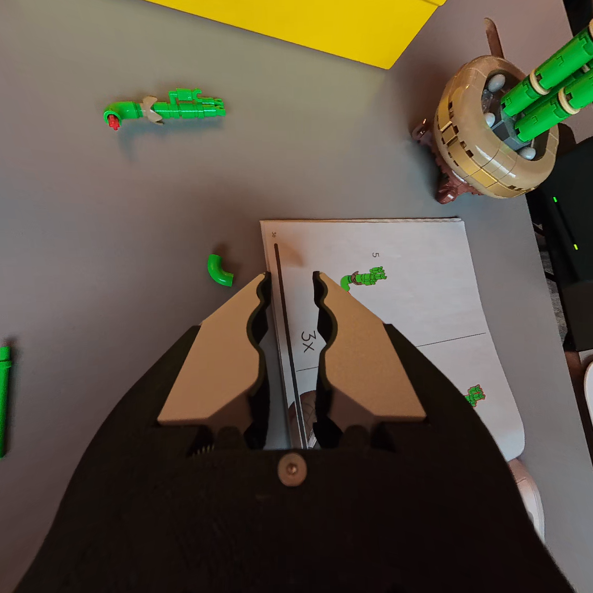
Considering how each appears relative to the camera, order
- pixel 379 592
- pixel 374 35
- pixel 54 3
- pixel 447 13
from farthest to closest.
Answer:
1. pixel 447 13
2. pixel 374 35
3. pixel 54 3
4. pixel 379 592

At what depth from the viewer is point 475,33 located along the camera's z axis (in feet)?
0.886

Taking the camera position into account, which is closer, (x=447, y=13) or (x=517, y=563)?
(x=517, y=563)

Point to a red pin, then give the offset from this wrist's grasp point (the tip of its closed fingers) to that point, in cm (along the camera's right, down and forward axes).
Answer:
[113, 121], offset (-9.4, -7.8, -2.4)

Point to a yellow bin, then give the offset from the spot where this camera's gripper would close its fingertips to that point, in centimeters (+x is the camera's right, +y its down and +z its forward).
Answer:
[304, 25], offset (0.8, -18.2, 2.7)

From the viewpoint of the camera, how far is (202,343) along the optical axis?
8.6 centimetres

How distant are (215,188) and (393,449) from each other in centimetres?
16.1

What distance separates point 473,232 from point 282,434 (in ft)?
0.746

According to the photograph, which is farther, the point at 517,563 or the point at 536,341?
the point at 536,341

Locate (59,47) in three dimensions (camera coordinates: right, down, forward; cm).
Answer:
(-13.6, -14.2, 14.2)

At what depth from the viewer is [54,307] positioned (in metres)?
0.123

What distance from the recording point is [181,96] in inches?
5.71

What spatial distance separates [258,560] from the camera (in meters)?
0.040

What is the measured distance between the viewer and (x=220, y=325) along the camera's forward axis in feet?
0.310

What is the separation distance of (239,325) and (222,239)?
0.258 ft

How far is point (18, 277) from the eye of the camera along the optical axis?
0.395 ft

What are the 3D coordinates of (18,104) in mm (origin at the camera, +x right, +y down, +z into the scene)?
(-147, -102, 132)

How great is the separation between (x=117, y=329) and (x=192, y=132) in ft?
0.419

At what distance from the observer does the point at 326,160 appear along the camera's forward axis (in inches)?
7.31

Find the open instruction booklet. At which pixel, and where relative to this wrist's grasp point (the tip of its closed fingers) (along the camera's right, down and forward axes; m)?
[401,304], offset (0.080, 0.019, 0.032)
